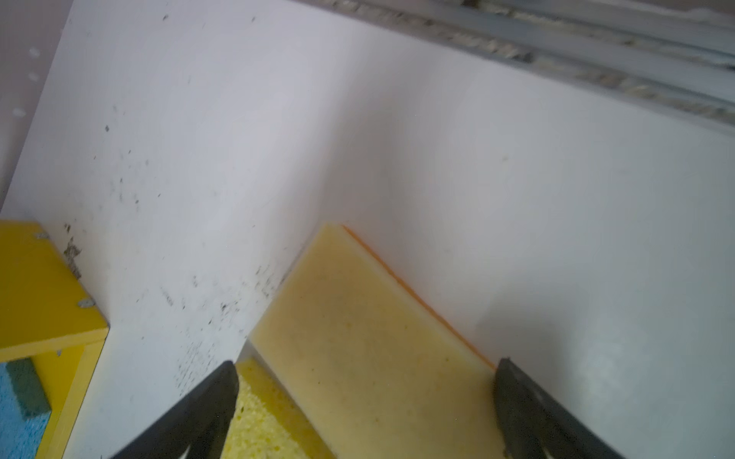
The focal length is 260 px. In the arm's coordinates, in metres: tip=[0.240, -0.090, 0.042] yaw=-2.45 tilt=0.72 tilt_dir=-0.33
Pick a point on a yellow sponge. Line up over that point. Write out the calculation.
Yellow sponge: pixel (271, 431)
Going straight down, the gripper lands at: (375, 362)
Gap right in the picture: about -0.059 m
Gap up in the picture: about -0.041 m
Picture right, in the arm's axes = (cos(yaw), sin(yaw)) = (cos(-2.45), sin(-2.45)) = (-0.770, -0.638)
Picture up, in the arm's axes = (-sin(yaw), cos(yaw)) = (0.638, -0.770)
Move = gap right * picture right + gap up * picture up = -0.059 * (-0.770, -0.638) + (-0.041) * (0.638, -0.770) = (0.019, 0.069) m
New position = tip + move = (0.240, -0.090) + (0.019, 0.069) = (0.259, -0.021) m
Length of the move = sqrt(0.019^2 + 0.069^2) = 0.072 m
Lined up before moving (within 0.02 m)? 0.072 >= 0.02, so no
